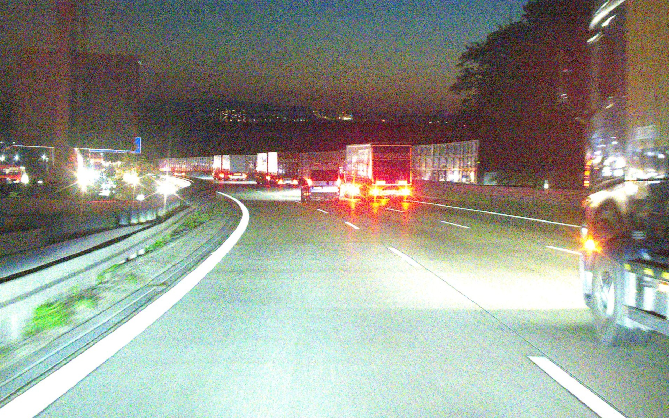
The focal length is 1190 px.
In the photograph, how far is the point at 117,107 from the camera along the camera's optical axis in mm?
22627

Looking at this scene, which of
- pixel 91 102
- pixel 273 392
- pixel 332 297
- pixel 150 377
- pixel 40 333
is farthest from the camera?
pixel 91 102

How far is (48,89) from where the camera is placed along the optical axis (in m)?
22.6

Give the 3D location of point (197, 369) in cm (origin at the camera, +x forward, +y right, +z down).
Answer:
(996, -113, 137)

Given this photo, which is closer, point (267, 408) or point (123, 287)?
point (267, 408)

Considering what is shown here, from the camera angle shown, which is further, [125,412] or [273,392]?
[273,392]

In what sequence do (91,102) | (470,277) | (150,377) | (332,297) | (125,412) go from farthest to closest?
1. (91,102)
2. (470,277)
3. (332,297)
4. (150,377)
5. (125,412)

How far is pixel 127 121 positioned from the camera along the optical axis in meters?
22.7

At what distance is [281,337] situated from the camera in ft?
39.3

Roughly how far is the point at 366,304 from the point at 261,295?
1.85m

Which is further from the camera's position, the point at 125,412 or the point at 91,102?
the point at 91,102

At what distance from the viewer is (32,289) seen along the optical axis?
34.8 feet

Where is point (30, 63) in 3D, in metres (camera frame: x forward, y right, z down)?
(22.64, -5.72, -2.66)

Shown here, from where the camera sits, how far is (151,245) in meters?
20.6

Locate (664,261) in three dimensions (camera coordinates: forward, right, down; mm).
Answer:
(9464, 2637, 446)

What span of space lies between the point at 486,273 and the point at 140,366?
1114cm

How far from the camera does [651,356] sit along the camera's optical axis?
386 inches

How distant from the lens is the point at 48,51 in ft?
74.3

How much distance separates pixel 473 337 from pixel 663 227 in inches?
121

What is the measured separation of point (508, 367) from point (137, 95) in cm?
1403

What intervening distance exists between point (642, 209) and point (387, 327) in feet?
12.1

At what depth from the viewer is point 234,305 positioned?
50.1 ft

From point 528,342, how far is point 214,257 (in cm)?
1371
